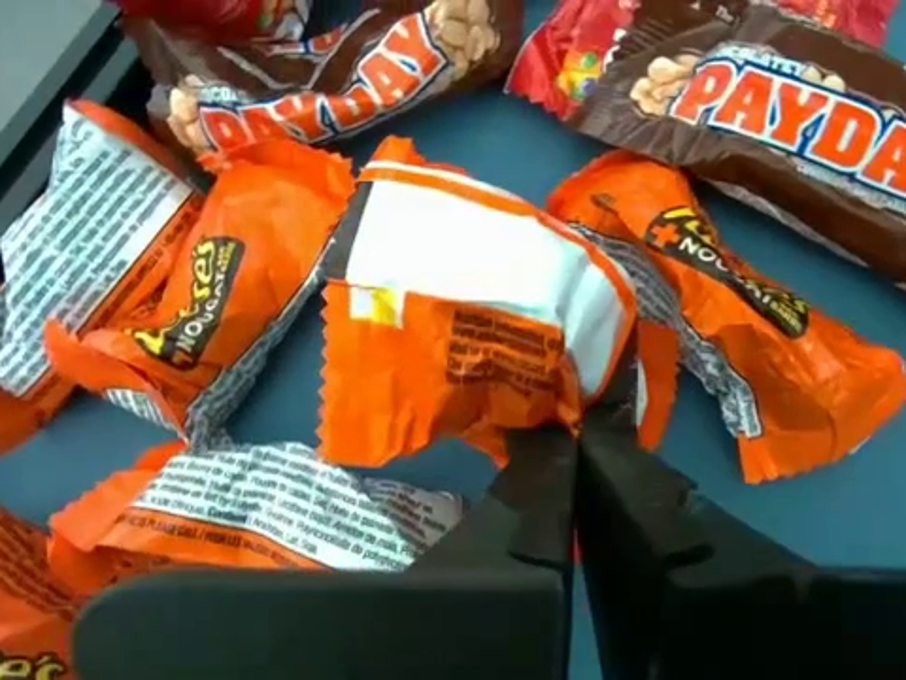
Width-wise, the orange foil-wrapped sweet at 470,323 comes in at 4.3 centimeters.
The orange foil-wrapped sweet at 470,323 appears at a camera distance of 8.5 centimeters.
